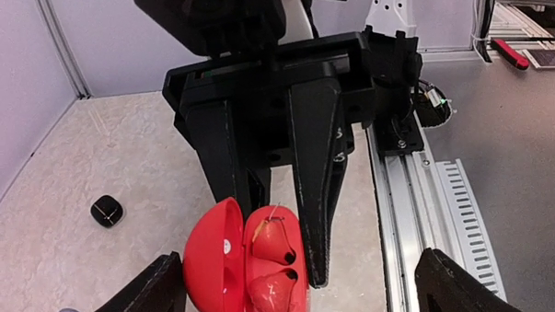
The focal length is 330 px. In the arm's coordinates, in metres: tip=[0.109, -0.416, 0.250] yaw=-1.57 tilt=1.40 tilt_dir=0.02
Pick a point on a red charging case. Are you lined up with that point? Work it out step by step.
Red charging case: at (219, 264)
Going straight down, the gripper lands at: (300, 275)
Error right in the picture ≈ -0.023 m
Error up in the picture ≈ -0.002 m
Picture right, in the arm's axes = (cos(yaw), sin(yaw)) = (cos(-1.57), sin(-1.57)) = (0.001, -1.000)
Picture up, in the arm's axes = (-sin(yaw), cos(yaw)) = (1.000, 0.001)
Move = error right × picture right + error up × picture up = -0.023 × (0.001, -1.000) + (-0.002) × (1.000, 0.001) = (-0.002, 0.023) m
New position = tip + move = (0.109, -0.416) + (-0.002, 0.023) = (0.107, -0.393) m
Distance to move = √((-0.002)² + 0.023²) = 0.023 m
Lined up (within 0.02 m)? 0.023 ≥ 0.02, so no
